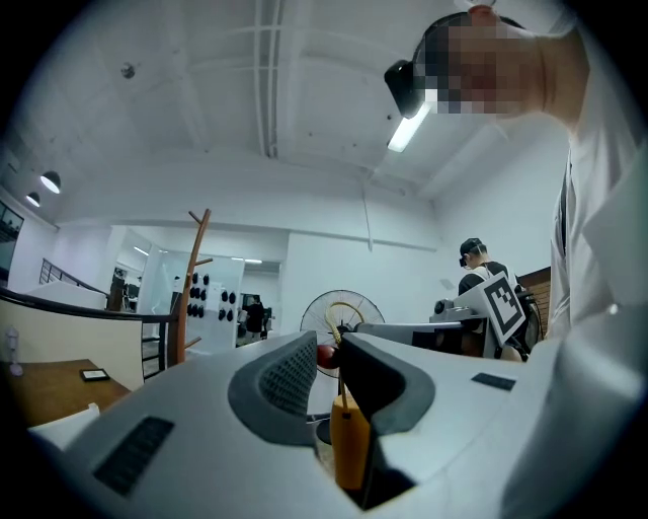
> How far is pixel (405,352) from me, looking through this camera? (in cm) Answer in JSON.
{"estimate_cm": 6.6}
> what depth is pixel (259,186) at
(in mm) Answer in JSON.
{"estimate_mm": 1921}
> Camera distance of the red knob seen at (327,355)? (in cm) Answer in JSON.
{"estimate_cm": 9.7}
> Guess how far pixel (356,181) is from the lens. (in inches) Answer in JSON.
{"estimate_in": 89.6}
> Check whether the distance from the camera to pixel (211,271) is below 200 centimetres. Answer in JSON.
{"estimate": false}
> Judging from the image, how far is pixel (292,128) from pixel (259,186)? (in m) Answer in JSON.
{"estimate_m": 0.925}
